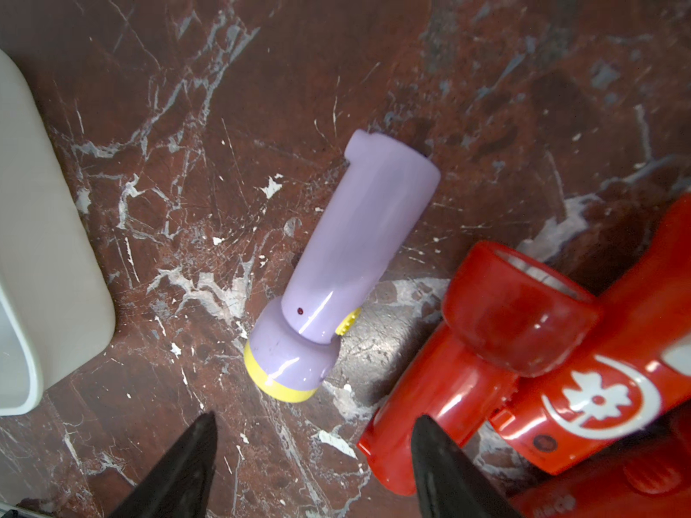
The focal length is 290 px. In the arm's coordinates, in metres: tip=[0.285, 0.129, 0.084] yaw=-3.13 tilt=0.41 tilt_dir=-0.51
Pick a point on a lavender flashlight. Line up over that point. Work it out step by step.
Lavender flashlight: pixel (388, 184)
Spot straight below the gripper: (361, 320)
Gap right in the image ≈ 0.013 m
Gap up in the image ≈ 0.071 m
Image right, in the arm's axes = (cos(yaw), sin(yaw)) = (cos(-3.13), sin(-3.13)) = (-1.000, -0.012)
Image up, in the arm's axes = (-sin(yaw), cos(yaw)) = (0.012, -1.000)
Move = gap right × image right + gap up × image up = 0.013 × (-1.000, -0.012) + 0.071 × (0.012, -1.000) = (-0.012, -0.071) m
Goal = tip + move = (0.285, 0.129) + (-0.012, -0.071) = (0.273, 0.058) m
Length of the move = √((-0.012)² + (-0.071)²) = 0.072 m
Lined up before moving (within 0.02 m)? 0.072 ≥ 0.02, so no
